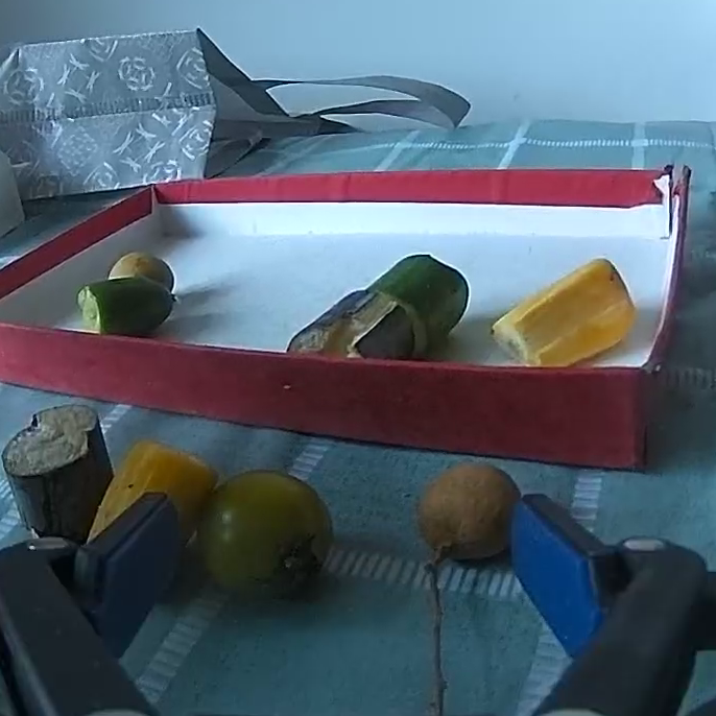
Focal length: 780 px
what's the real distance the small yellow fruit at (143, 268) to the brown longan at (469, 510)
Approx. 22.4cm.
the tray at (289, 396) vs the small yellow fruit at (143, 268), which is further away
The small yellow fruit.
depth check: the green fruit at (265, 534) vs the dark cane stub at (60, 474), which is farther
The dark cane stub.
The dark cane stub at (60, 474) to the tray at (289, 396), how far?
Approx. 7.8cm.
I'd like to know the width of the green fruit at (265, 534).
Approx. 3.4cm.
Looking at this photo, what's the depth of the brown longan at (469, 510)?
Approx. 19.3cm.
